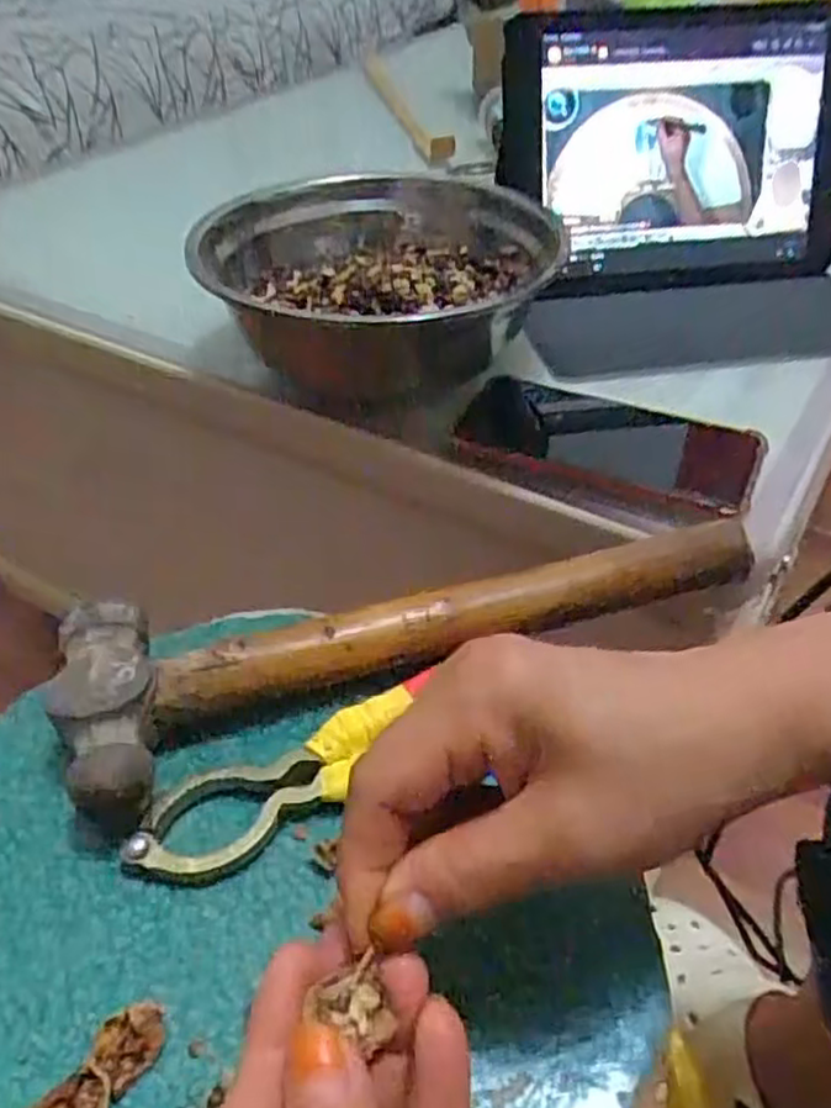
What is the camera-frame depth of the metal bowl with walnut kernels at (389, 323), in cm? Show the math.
Edge pixels: (186, 268), (568, 241)
Physical span across the line of sight ≈ 24.6 cm
Apparent span = √((568 - 186)² + (268 - 241)²) = 383 px
Focal length ≈ 840 px
Distance = focal length × physical span / apparent span = 840 × 24.6 / 383 = 54.0 cm
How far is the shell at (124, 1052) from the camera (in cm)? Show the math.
Edge pixels: (99, 1074), (164, 1009)
Physical span across the line of sight ≈ 2.7 cm
Apparent span = √((164 - 99)² + (1074 - 1009)²) = 92 px
Distance = focal length × physical span / apparent span = 840 × 2.7 / 92 = 24.7 cm
